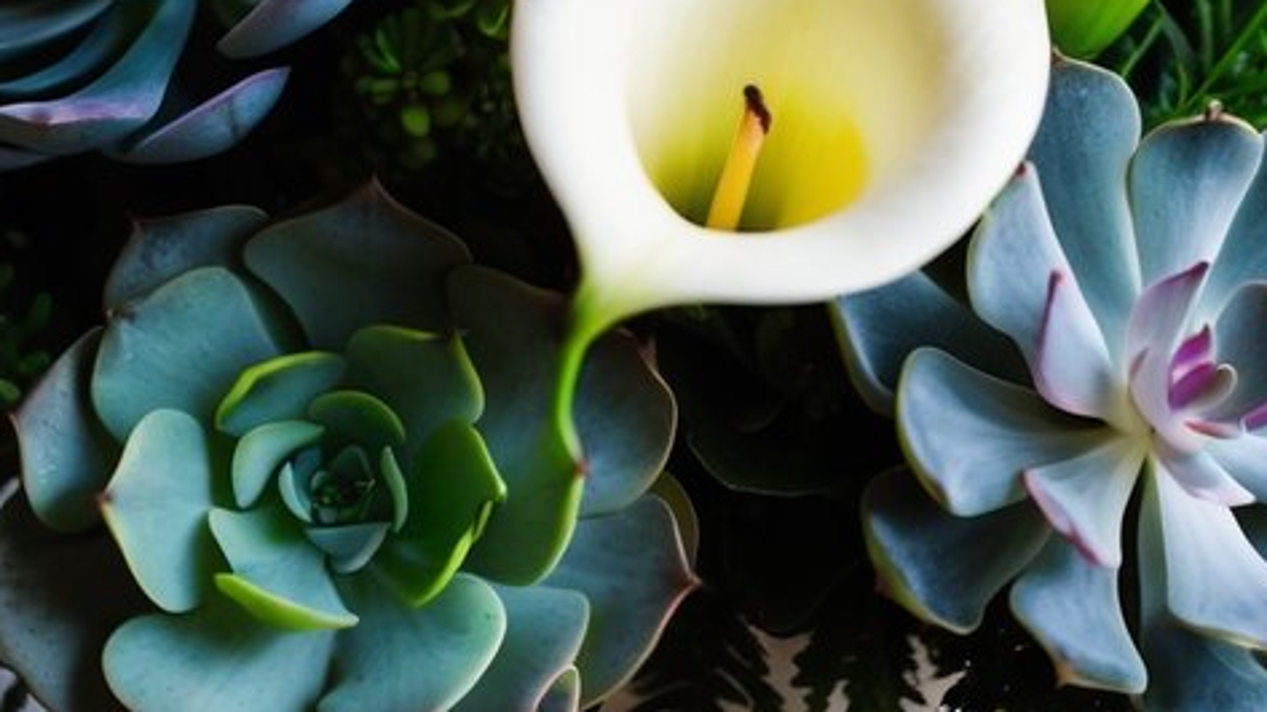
distance from the spot at pixel (1035, 386) to the succulent rosette at (330, 528): 4.3 in.
the spot at pixel (1035, 386) depth: 28.5 in.
range to the succulent rosette at (330, 528): 28.2 in.
point-to-point distance the spot at pixel (944, 17)–the spot at pixel (245, 434): 5.0 in.
